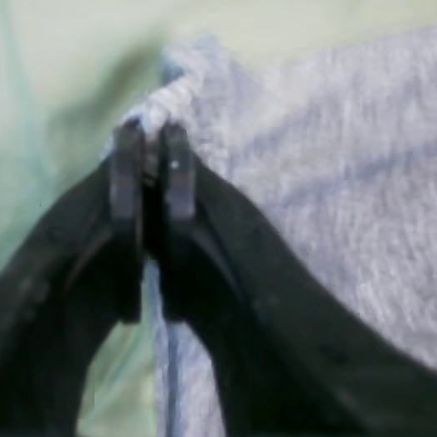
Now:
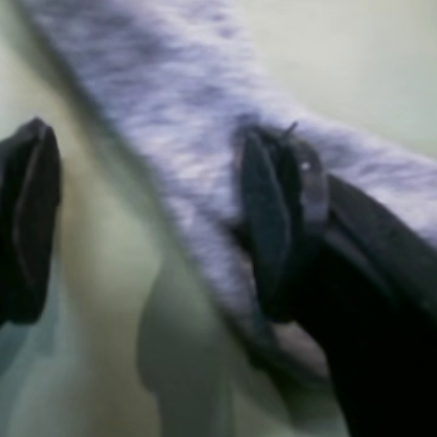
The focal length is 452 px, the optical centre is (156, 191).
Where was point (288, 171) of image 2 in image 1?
on the gripper
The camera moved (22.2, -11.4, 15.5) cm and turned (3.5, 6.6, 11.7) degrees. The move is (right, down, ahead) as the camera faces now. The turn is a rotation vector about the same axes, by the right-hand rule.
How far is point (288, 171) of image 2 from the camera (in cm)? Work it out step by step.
Match in image 1: it moves with the camera, so can't triangulate
Depth by eye ≈ 8.3 cm
